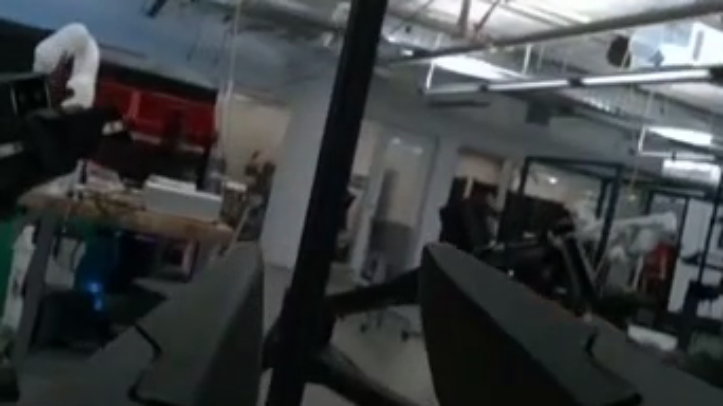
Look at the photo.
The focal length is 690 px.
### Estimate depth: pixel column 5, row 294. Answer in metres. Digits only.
3.796

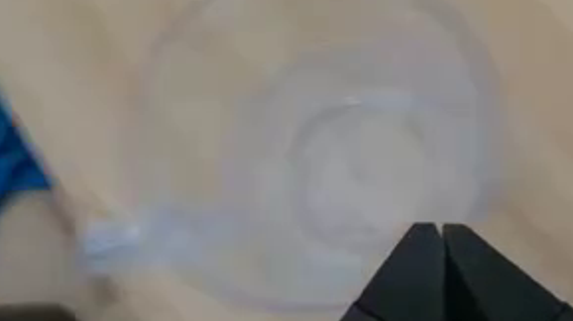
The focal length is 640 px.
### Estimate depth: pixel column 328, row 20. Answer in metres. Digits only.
0.224

